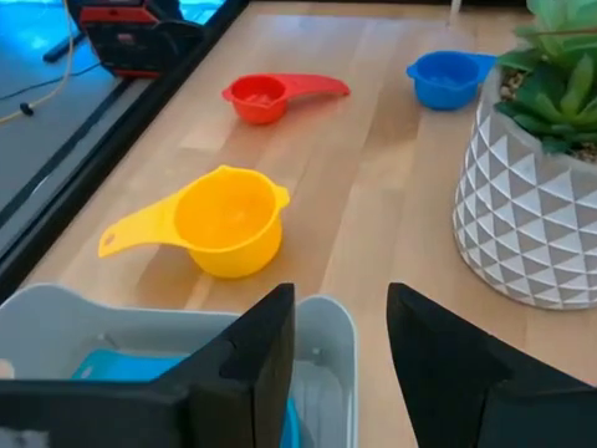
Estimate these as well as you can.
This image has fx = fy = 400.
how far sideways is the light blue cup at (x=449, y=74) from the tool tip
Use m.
Right by 0.142 m.
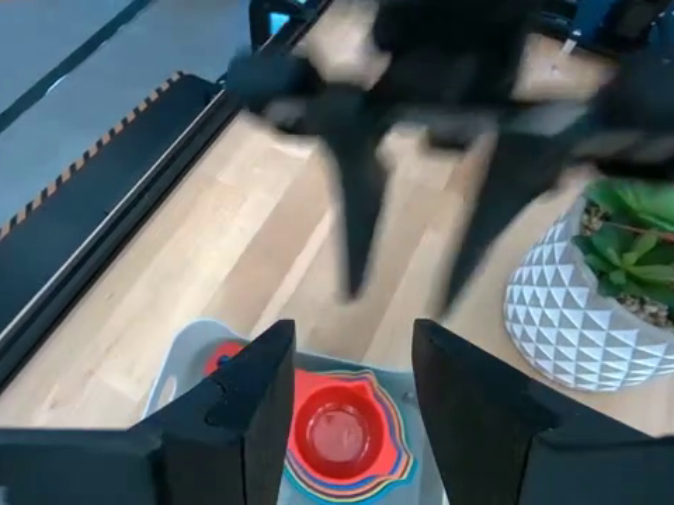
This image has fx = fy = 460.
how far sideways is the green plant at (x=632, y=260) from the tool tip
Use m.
Right by 0.185 m.
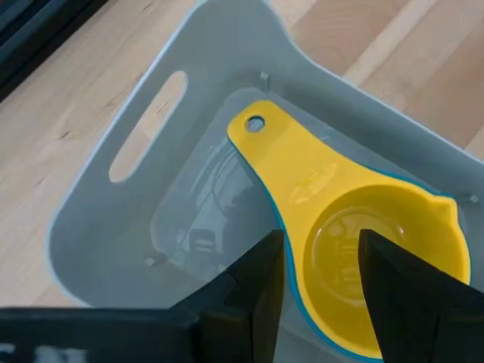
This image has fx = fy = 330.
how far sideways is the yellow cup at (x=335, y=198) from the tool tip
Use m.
Right by 0.010 m.
